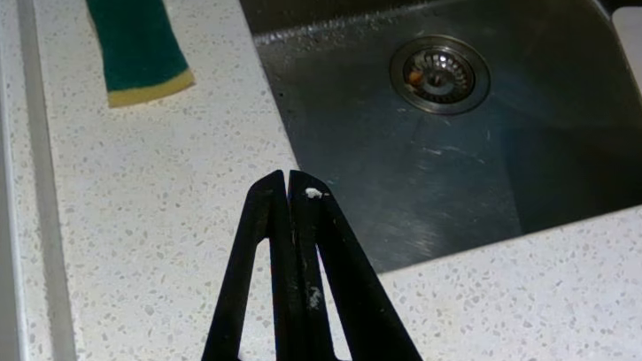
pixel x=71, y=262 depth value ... 32.5 centimeters
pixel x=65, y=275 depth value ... 31.7 centimeters
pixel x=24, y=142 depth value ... 31.5 centimeters
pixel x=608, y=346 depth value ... 33.7 centimeters
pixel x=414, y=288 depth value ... 34.1 centimeters
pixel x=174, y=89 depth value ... 39.2 centimeters
